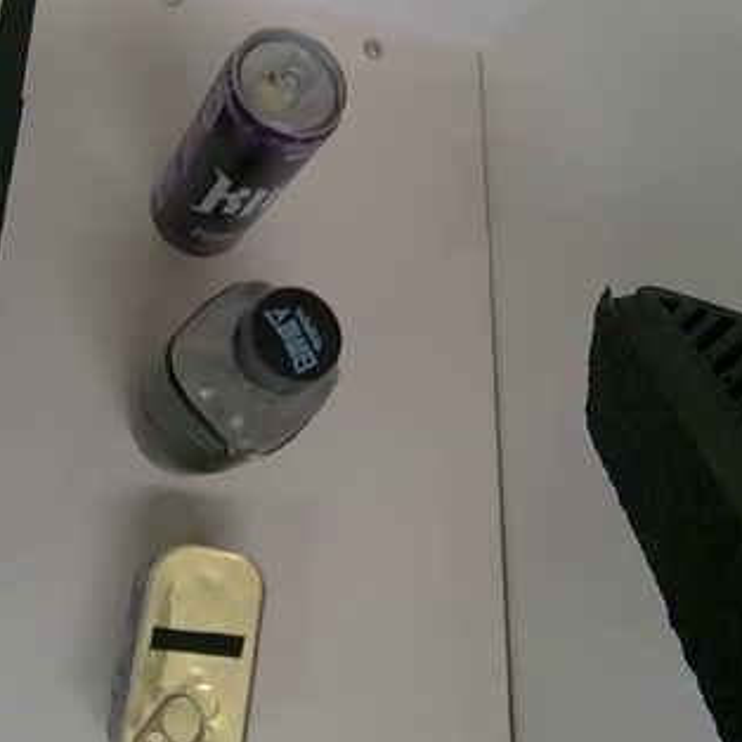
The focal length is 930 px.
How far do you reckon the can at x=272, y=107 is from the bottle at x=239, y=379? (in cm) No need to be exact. 12
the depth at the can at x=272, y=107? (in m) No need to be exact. 0.41
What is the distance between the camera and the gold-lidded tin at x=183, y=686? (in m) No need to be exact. 0.41
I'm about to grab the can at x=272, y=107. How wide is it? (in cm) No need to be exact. 5
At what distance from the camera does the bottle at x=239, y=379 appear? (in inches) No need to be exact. 14
